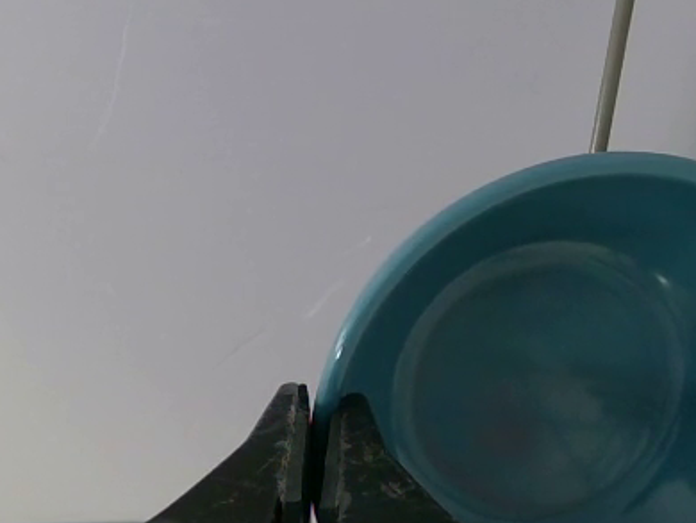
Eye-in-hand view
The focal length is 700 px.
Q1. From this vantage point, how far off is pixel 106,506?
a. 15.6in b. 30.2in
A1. a. 15.6in

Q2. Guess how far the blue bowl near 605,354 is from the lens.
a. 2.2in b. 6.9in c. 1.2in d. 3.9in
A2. b. 6.9in

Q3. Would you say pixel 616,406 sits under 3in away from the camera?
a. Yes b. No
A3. b. No

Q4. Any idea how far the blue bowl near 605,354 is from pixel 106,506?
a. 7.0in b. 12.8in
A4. b. 12.8in

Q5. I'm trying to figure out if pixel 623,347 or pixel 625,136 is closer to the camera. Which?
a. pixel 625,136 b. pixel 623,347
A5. b. pixel 623,347

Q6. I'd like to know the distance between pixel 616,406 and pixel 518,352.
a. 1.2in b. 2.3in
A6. a. 1.2in

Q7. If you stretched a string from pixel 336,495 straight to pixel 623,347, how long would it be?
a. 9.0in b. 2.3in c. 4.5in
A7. c. 4.5in

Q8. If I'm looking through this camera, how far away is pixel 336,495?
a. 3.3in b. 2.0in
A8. a. 3.3in

